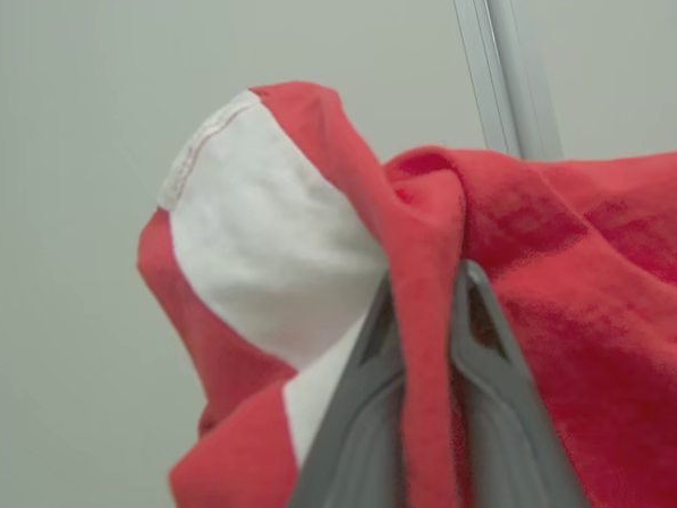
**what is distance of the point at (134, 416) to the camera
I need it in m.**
0.46 metres.

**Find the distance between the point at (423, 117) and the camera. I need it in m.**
0.50 metres.

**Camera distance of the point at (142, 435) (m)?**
0.46 metres.

